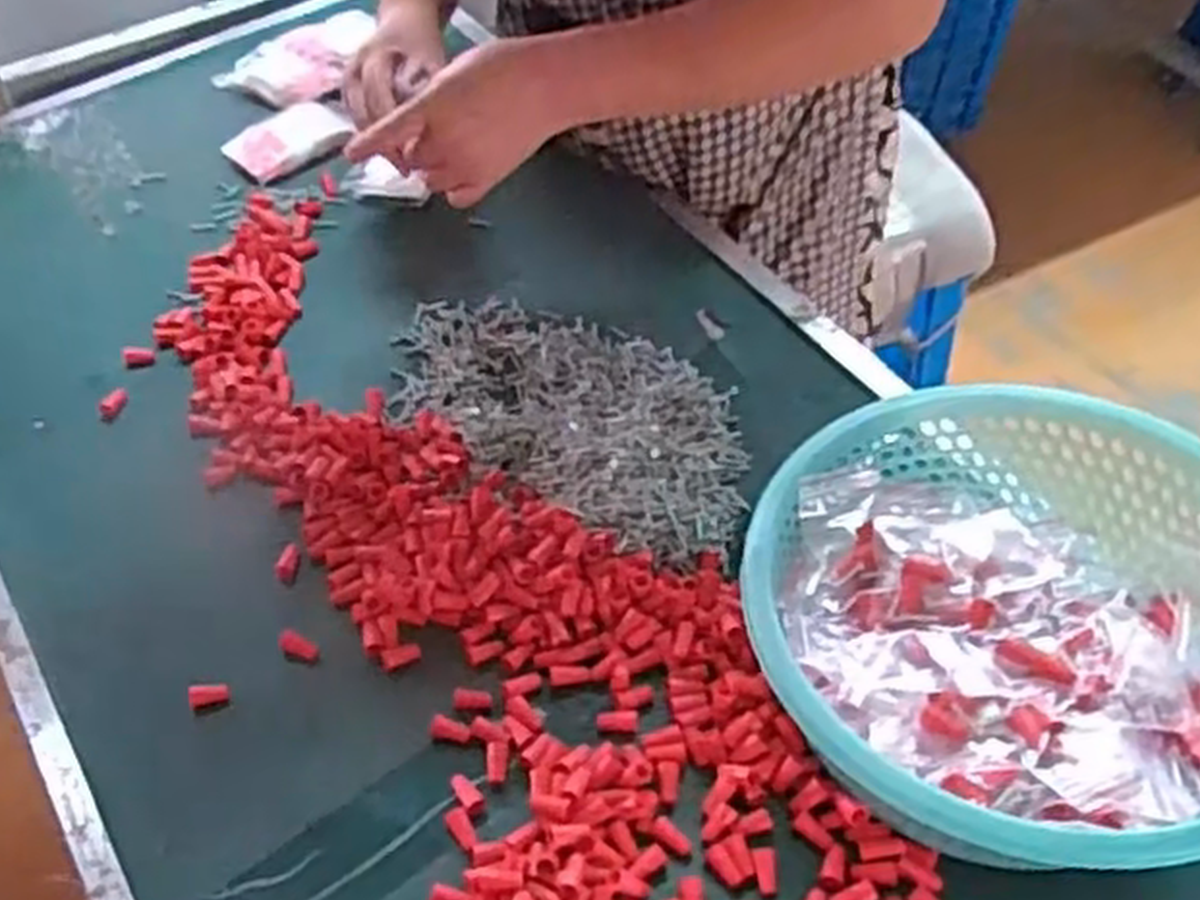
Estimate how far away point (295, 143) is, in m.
0.994
